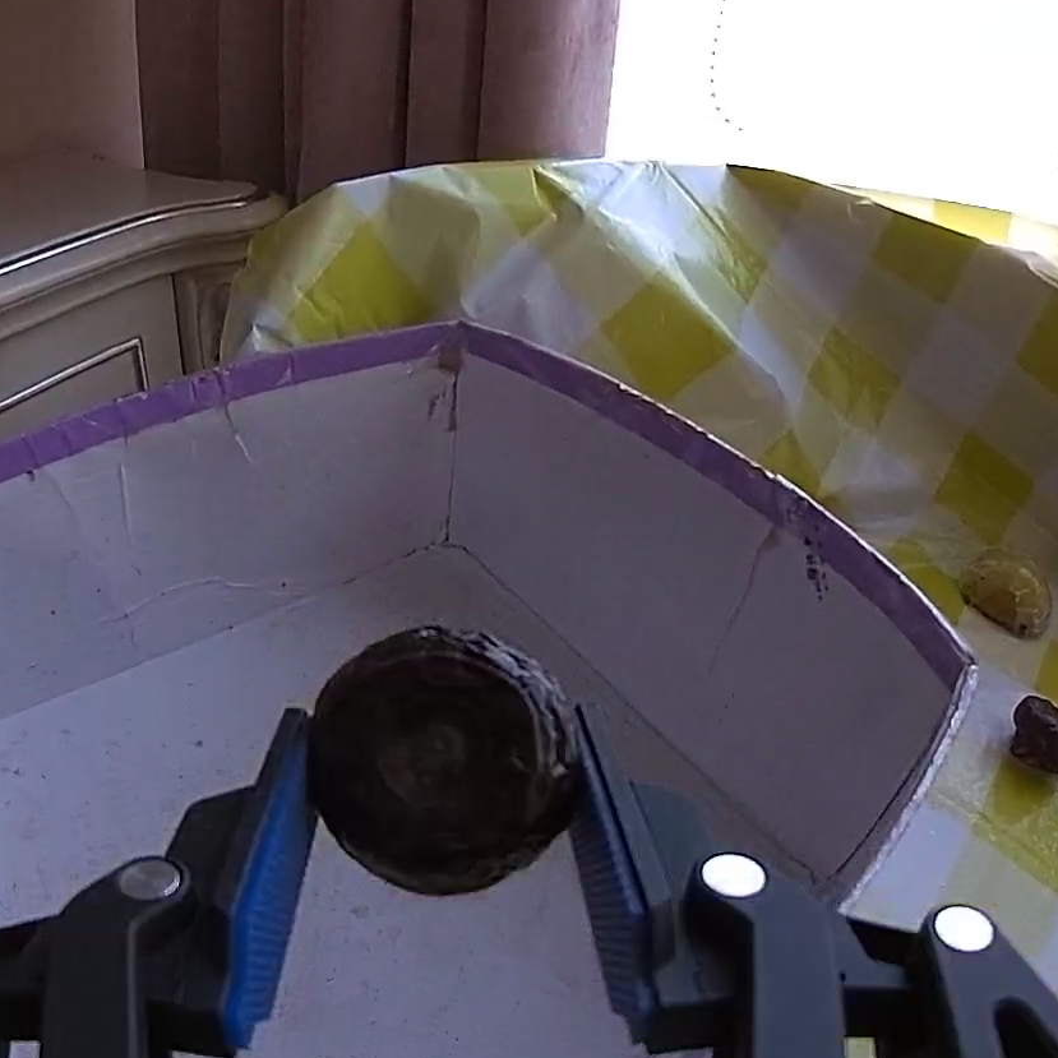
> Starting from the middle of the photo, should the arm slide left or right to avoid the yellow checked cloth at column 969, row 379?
Left
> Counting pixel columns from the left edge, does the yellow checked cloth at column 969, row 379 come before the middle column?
No
